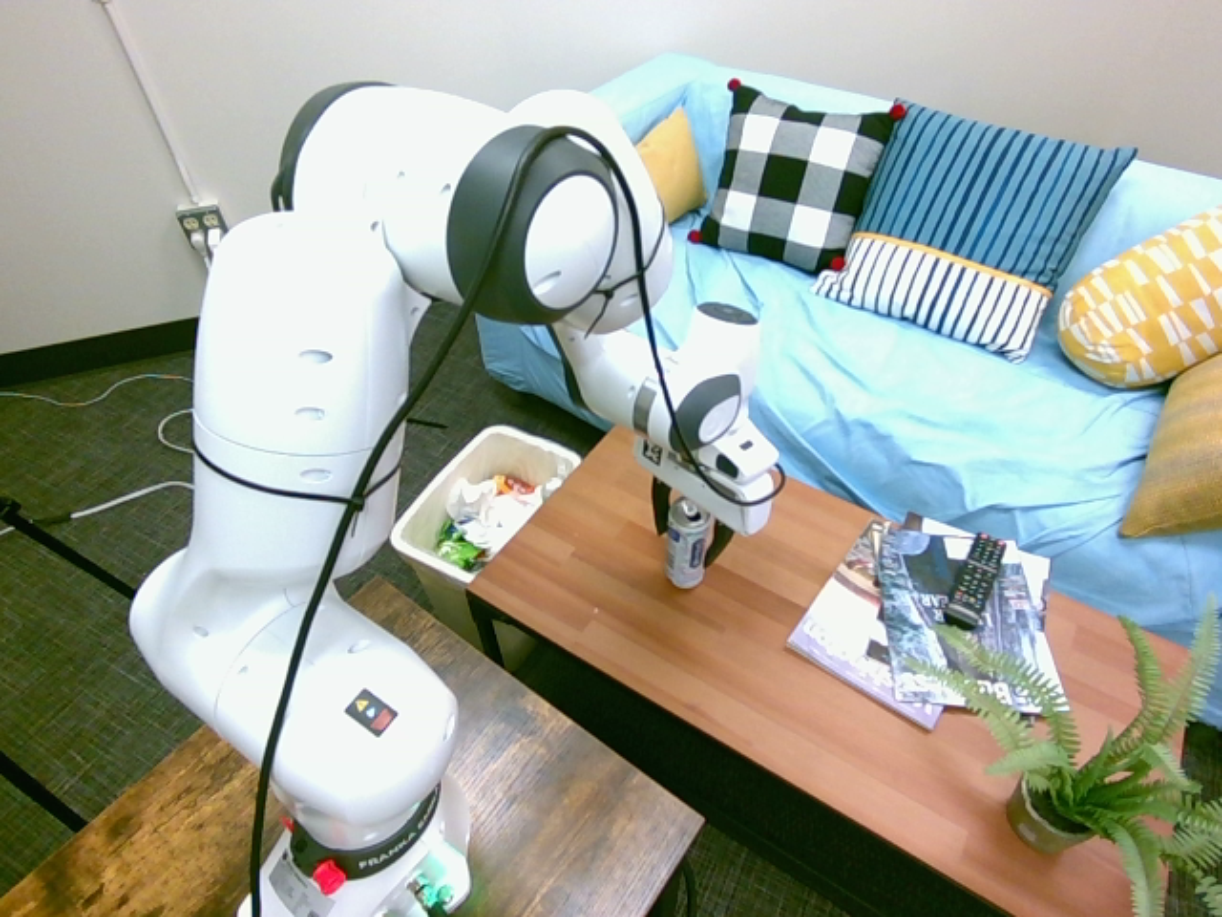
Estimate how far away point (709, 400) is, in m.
0.75
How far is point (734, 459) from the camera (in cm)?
84.7
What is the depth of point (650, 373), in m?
0.76
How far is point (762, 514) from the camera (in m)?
0.89
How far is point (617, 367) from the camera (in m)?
0.78
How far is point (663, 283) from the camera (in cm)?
57.9
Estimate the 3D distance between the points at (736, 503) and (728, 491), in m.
0.02
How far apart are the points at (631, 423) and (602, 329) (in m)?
0.20
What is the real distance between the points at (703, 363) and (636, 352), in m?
0.07
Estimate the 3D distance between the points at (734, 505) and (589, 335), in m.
0.28
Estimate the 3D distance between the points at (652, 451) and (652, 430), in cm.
19.9
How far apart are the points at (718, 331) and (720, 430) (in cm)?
10.2
